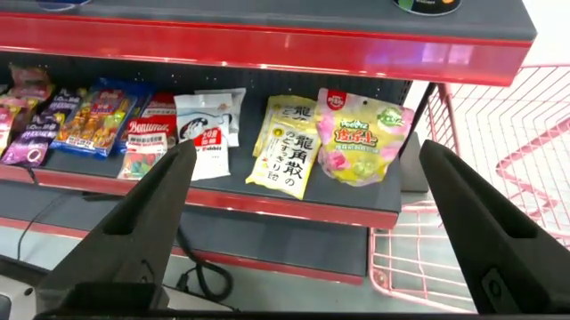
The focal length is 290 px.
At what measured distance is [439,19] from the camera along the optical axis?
0.260 meters

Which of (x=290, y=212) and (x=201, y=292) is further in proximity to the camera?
(x=201, y=292)

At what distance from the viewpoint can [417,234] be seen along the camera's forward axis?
1.102 meters

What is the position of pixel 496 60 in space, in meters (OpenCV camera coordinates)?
(0.192, -0.089, 0.259)

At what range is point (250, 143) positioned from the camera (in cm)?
72.7

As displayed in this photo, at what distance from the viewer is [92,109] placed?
0.771 meters

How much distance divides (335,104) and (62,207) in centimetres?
115.3

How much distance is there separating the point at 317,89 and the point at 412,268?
2.390ft

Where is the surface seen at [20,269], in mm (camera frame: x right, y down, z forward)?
(-288, 121, 320)

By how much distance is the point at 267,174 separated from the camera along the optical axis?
0.659 metres

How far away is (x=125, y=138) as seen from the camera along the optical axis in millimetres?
745

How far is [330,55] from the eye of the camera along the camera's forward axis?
0.890ft

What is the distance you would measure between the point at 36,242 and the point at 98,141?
0.786 meters

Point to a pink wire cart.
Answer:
(534, 151)

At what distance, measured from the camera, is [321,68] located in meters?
0.279

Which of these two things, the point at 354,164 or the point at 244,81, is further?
the point at 244,81

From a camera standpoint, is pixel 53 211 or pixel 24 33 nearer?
pixel 24 33

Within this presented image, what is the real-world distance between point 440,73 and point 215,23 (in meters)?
0.216
